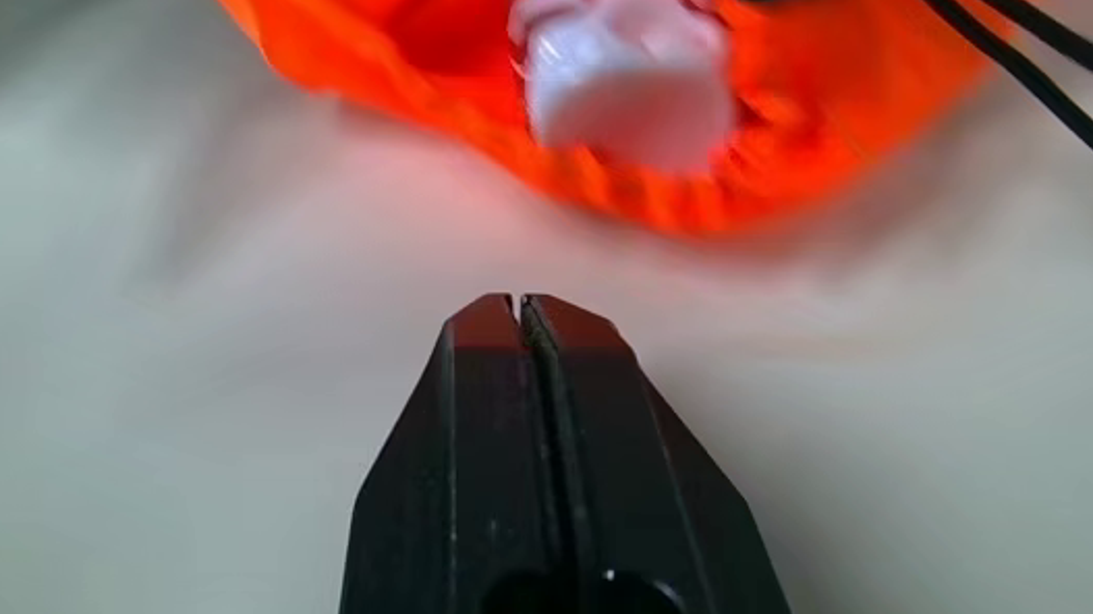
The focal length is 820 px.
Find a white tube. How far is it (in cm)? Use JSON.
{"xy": [617, 48], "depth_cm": 11.3}
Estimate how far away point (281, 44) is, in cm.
14.2
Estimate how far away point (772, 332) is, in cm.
11.7
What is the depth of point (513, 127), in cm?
13.2
